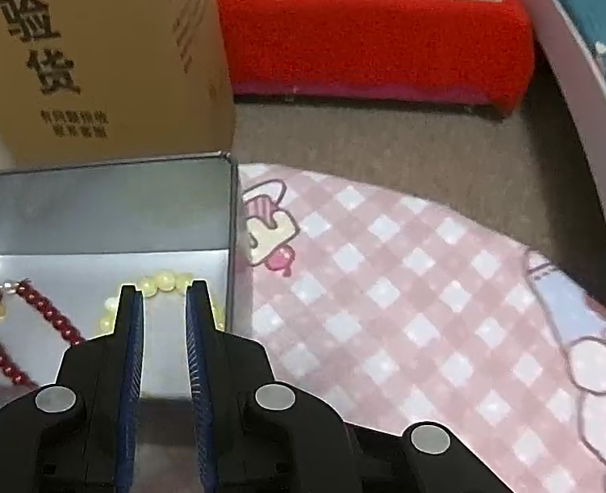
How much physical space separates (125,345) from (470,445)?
15.5 centimetres

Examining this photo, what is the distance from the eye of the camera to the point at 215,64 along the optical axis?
103.1cm

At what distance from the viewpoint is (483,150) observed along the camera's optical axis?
1.239m

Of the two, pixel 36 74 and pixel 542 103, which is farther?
pixel 542 103

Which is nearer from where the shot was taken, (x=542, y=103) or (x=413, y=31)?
(x=413, y=31)

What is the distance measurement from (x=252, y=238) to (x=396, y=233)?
7.1 cm

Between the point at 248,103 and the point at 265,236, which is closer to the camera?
the point at 265,236

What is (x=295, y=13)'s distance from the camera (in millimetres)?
1042

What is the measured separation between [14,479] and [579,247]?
4.069 ft

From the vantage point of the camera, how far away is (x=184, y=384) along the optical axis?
200 mm

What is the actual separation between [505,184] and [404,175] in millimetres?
267

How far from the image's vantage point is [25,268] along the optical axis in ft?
0.753

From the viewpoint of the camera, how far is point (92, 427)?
73 mm

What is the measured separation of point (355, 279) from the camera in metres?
0.231

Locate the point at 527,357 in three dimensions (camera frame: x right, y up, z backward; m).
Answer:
(0.104, -0.051, -0.207)

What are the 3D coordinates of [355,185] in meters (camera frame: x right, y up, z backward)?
(0.028, 0.031, -0.260)

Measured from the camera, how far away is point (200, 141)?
3.172 feet

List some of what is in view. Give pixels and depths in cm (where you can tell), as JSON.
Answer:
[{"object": "dark red bead bracelet", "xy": [22, 318]}, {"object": "pale yellow bead bracelet", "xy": [167, 286]}, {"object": "tall cardboard box", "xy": [70, 2], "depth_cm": 64.4}, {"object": "open metal tin", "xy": [54, 212], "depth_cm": 20.3}, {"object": "tablecloth", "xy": [449, 318], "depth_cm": 21.9}]
